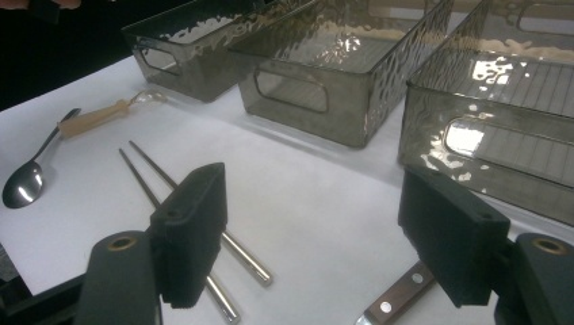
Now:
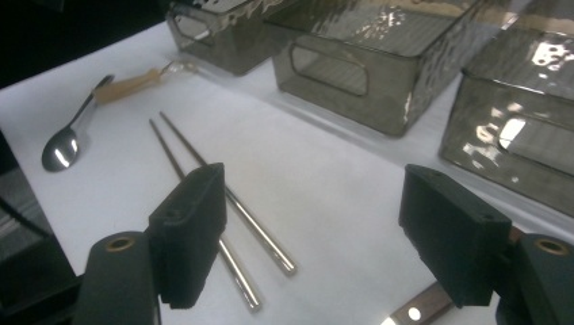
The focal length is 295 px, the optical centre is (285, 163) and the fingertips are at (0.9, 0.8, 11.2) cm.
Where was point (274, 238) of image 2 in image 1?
[249, 251]
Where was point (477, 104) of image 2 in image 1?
[423, 112]
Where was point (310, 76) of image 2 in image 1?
[276, 98]
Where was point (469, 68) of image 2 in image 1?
[412, 80]
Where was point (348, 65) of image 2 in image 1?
[310, 85]
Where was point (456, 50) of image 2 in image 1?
[404, 68]
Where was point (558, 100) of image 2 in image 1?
[493, 104]
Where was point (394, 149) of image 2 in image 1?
[358, 159]
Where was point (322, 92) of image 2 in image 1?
[288, 112]
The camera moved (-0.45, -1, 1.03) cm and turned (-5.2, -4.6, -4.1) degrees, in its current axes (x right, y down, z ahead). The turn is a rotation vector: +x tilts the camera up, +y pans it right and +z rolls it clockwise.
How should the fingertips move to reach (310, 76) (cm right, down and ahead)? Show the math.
Match in image 1: (276, 98)
Lens distortion: small
Without the rotation = (276, 98) rotated by (5.2, 4.6, 4.1) degrees = (306, 70)
Shift in y = 70 − 76 = -6 px, too small to triangulate
Estimated depth ≈ 27.9 cm
Right of the camera = (x − centre x) × depth ÷ focal length = (310 − 285) × 27.9 ÷ 295 = 2.4 cm
Down from the camera = (y − centre y) × depth ÷ focal length = (76 − 163) × 27.9 ÷ 295 = -8.2 cm
From the fingertips = (right, down, depth) − fingertips = (2.4, -8.2, 27.9) − (0.9, 0.8, 11.2) = (1.5, -9.0, 16.7) cm
Would the fingertips close on that exact spot? no
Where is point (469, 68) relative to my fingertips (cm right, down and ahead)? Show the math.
Match in image 1: (412, 80)
Lens distortion: small
Without the rotation = (412, 80) rotated by (5.2, 4.6, 4.1) degrees = (453, 57)
Shift in x = 453 − 469 = -16 px
Pixels from centre = 453 − 285 = 168 px
Depth = (focal length × move right − pixels from centre × move ahead) ÷ shift = (295 × (-0.45) − 168 × 1.03) ÷ (-16) = (-132.75 − 173.04) ÷ (-16) = -305.79 ÷ (-16) = 19.1 cm
Right of the camera ≈ 12.0 cm
Down from the camera ≈ -6.3 cm
From the fingertips = (right, down, depth) − fingertips = (12.0, -6.3, 19.1) − (0.9, 0.8, 11.2) = (11.1, -7.1, 7.9) cm
Would the fingertips close on that exact spot? no
